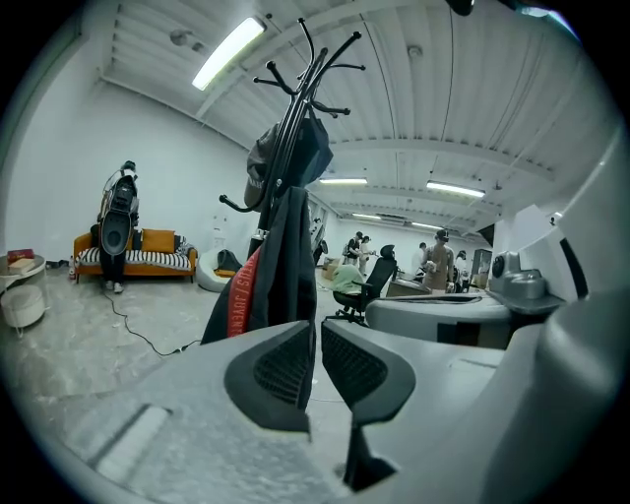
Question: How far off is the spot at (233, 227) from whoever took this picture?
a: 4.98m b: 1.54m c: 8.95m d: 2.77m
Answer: d

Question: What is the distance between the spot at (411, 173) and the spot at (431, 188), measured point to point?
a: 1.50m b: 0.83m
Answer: b

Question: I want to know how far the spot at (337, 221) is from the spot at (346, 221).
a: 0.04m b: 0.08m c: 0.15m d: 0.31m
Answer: d

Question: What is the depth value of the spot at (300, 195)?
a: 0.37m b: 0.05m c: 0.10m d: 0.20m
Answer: d

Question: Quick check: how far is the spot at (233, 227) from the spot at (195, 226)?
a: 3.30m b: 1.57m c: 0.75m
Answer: c

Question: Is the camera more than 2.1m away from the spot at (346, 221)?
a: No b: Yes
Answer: b

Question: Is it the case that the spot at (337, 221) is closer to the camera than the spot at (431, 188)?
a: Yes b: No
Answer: b

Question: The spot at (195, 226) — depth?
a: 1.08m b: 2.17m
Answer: b

